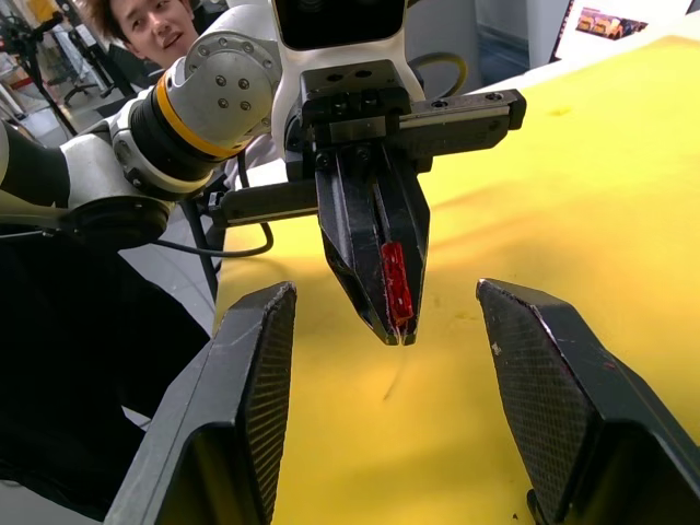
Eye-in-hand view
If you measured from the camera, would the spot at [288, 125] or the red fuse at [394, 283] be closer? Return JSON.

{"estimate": "red fuse at [394, 283]"}

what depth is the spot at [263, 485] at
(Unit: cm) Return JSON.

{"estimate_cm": 6.7}

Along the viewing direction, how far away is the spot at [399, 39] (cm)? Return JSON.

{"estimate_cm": 15.0}

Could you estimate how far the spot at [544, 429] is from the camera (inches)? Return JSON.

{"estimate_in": 2.8}

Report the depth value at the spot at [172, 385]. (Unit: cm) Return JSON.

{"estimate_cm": 6.5}

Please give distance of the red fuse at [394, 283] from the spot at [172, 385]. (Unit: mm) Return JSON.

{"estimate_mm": 59}

